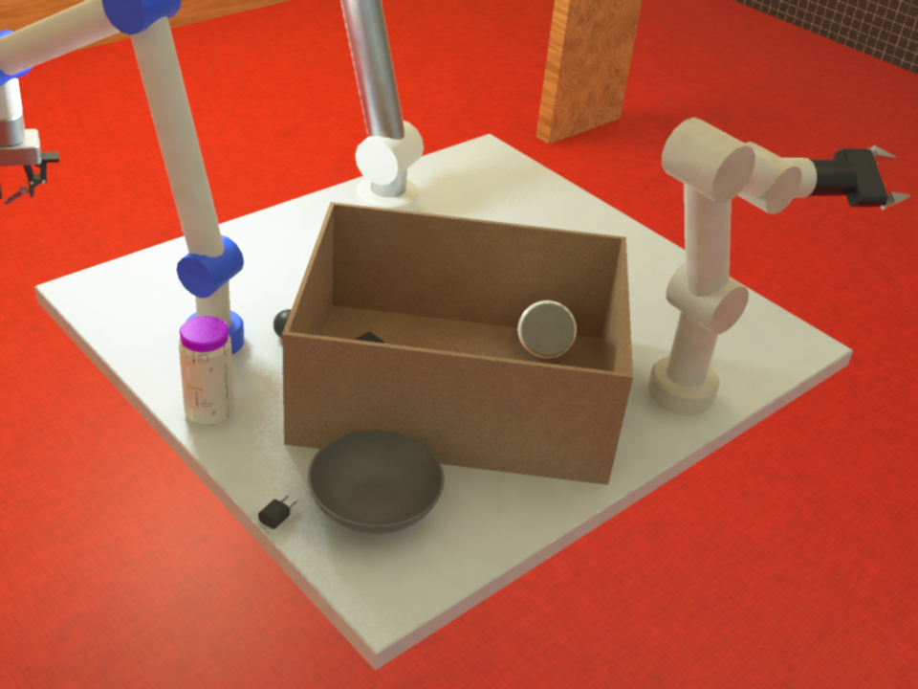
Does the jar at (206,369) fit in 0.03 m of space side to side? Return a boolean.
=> False
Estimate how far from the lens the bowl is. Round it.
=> 1.3 m.
